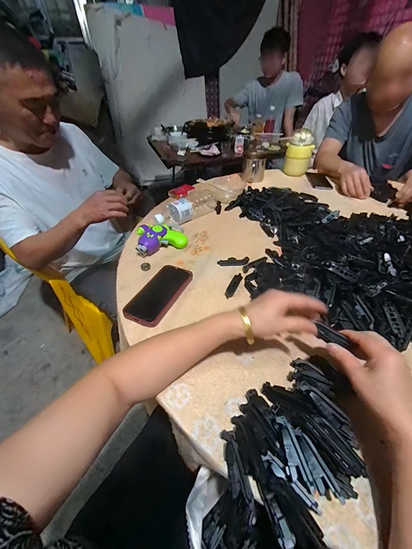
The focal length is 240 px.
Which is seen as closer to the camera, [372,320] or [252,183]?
[372,320]

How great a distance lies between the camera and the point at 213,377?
37.1cm

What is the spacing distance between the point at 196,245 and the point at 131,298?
0.23 m

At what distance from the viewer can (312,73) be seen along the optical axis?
2162mm

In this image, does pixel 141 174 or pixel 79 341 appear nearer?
pixel 79 341

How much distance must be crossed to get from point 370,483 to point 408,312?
268 millimetres

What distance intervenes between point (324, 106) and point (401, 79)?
806 millimetres

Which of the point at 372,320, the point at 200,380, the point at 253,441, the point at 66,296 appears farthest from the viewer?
the point at 66,296

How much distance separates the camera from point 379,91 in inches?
33.18

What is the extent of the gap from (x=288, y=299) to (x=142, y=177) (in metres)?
2.69

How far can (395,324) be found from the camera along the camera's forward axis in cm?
39.5

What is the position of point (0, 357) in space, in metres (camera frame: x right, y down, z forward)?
(-0.991, 0.401, 1.142)

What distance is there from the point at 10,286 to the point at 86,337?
2.687 feet

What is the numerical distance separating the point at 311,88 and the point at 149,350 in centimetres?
279.5

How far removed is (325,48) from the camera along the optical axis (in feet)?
6.61

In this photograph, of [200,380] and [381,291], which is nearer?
[200,380]

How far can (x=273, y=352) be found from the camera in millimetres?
399

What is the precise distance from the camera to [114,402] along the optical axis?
0.30 meters

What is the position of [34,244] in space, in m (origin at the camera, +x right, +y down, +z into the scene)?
(-0.501, -0.087, 0.689)

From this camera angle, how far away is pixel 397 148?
940 mm

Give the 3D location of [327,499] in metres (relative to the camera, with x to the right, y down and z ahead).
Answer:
(0.137, 0.255, 0.267)

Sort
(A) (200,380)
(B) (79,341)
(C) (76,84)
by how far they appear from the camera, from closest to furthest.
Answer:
(A) (200,380) < (B) (79,341) < (C) (76,84)

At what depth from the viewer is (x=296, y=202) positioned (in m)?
0.70
